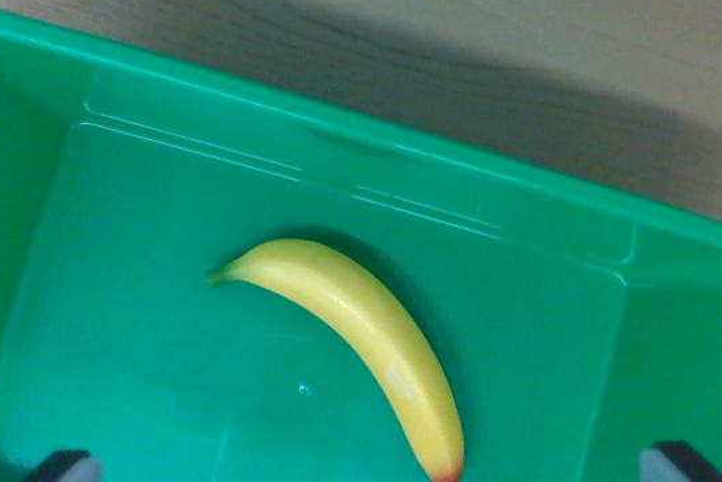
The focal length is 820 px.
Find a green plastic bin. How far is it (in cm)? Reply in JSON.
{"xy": [603, 323], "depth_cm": 49.6}
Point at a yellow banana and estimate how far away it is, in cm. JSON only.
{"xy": [309, 273], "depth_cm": 45.2}
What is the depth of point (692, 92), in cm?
51.3
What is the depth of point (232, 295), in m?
0.48
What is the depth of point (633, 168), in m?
0.51
